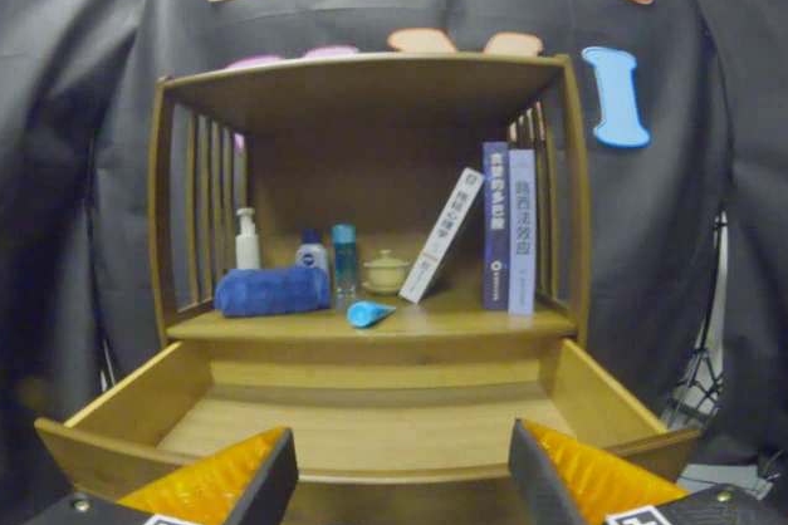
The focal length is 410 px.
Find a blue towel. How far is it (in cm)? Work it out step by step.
Location: (259, 292)
Edges: (213, 295), (329, 287)
Size in the image = √((329 - 213)² + (295 - 287)²) = 116 px
Actual size ≈ 17.3 cm
Depth = focal length · actual size / size in the image = 410 · 17.3 / 116 = 61.1 cm
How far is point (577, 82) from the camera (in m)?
0.822
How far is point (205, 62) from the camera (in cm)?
80.5
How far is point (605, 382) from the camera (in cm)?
36.3
